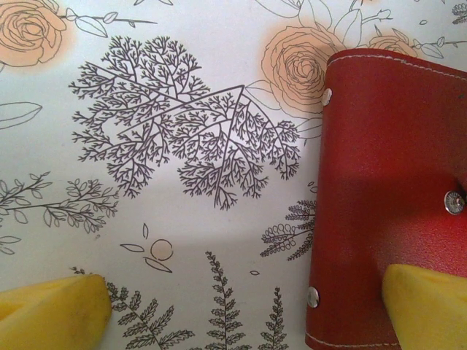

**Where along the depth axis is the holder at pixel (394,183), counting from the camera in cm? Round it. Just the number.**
10

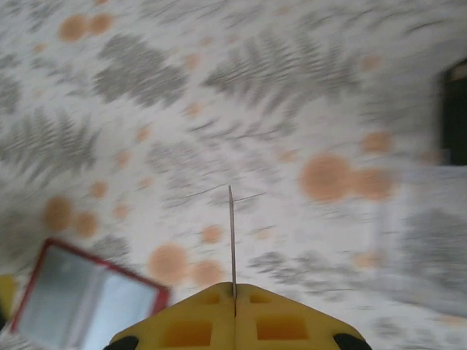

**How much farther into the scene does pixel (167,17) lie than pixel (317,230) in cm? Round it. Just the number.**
9

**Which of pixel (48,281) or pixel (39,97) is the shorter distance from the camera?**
pixel (48,281)

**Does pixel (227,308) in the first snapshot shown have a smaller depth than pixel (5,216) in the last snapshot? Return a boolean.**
true

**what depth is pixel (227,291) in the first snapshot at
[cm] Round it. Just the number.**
10

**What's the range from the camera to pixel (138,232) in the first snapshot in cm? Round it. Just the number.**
10

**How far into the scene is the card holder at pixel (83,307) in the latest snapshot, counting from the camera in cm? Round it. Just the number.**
32

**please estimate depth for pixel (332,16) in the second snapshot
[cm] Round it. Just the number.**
32

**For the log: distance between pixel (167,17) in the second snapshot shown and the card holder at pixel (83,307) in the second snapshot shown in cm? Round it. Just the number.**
34

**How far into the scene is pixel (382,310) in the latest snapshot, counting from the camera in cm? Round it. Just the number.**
26

